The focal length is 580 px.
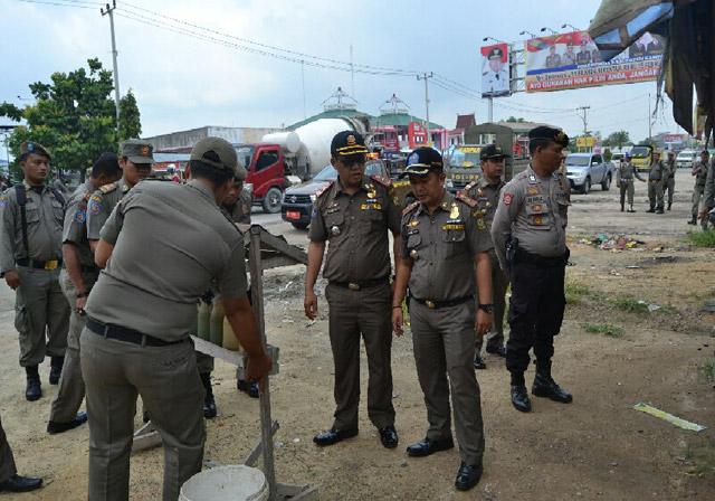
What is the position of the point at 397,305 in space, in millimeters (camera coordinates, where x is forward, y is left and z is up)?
(3594, -246, -343)

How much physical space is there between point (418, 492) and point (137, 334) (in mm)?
1834

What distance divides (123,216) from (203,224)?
1.36 ft

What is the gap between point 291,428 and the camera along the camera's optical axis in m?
4.07

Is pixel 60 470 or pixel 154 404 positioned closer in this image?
pixel 154 404

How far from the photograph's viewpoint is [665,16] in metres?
3.01

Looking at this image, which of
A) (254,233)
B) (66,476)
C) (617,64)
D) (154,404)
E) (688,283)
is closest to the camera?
(154,404)

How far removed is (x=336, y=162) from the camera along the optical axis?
12.0ft

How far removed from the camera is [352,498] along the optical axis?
3219mm

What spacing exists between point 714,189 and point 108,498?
10758 millimetres

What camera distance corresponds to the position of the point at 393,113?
198 feet

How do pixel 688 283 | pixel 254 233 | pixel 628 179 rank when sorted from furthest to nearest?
pixel 628 179
pixel 688 283
pixel 254 233

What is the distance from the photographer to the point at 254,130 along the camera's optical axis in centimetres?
3878

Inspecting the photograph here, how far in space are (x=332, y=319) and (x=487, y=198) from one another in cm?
222

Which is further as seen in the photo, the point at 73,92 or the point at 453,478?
the point at 73,92

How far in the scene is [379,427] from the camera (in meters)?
3.79

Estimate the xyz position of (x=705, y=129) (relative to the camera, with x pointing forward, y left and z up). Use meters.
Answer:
(4.11, -2.47, 0.86)

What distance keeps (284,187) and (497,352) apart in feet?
51.5

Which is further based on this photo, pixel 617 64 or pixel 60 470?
pixel 617 64

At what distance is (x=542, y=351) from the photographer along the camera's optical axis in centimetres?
432

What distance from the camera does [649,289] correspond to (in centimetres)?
750

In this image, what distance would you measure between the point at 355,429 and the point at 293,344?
2.11 m

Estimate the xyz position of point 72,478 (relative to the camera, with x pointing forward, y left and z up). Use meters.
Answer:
(3.50, 1.73, -1.37)
